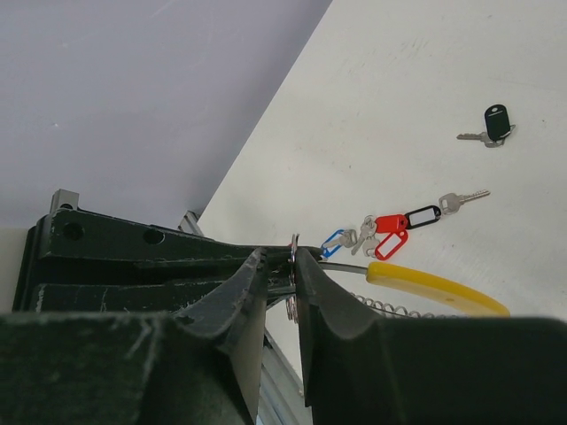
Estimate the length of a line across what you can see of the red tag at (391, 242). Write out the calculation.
True span ≈ 4.7 cm
Opposite edges: (376, 257), (405, 231)
Span in the image = √((405 − 376)² + (257 − 231)²) = 39 px
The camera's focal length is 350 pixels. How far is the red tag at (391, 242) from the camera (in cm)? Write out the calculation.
Distance = focal length × true span ÷ span in the image = 350 × 4.7 ÷ 39 = 42.2 cm
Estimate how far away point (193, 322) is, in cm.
7.2
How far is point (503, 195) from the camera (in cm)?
35.7
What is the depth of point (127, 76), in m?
0.620
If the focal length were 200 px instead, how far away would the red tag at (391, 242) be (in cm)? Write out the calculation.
Distance = focal length × true span ÷ span in the image = 200 × 4.7 ÷ 39 = 24.1 cm
